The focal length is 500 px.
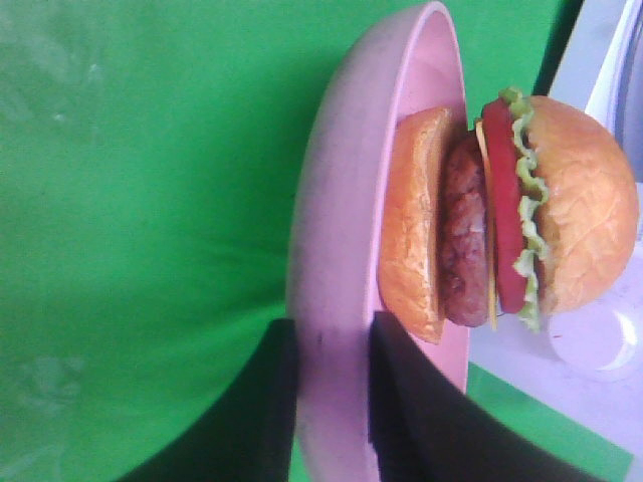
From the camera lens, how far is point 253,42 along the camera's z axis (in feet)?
0.689

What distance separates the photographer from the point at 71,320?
194 mm

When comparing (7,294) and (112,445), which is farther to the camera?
(112,445)

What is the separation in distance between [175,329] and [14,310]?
0.066m

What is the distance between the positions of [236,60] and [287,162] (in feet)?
0.174

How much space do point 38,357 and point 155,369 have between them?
0.163 feet

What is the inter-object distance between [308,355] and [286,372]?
0.059ft

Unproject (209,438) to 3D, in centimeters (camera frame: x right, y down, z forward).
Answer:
(-1.6, 3.0, 7.1)

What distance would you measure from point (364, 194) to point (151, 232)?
123 mm

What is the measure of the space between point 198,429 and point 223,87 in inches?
6.31

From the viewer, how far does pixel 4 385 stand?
185mm

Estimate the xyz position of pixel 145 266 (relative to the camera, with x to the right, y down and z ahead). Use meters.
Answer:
(-0.073, 0.018, 0.208)

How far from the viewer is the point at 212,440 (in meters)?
0.071

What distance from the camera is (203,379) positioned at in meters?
0.246

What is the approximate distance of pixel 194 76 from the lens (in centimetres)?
19.9

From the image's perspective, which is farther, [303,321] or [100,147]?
[100,147]

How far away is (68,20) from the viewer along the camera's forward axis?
0.537 feet

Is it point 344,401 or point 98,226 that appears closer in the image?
point 344,401

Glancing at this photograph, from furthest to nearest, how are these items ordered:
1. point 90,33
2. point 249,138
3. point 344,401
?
point 249,138, point 90,33, point 344,401

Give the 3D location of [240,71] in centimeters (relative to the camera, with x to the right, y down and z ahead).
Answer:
(-3.4, -6.3, 21.1)

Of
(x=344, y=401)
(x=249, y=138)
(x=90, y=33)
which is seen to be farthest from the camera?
(x=249, y=138)

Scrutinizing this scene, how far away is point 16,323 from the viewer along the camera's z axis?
0.182 metres

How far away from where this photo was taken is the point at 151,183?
20.0 cm
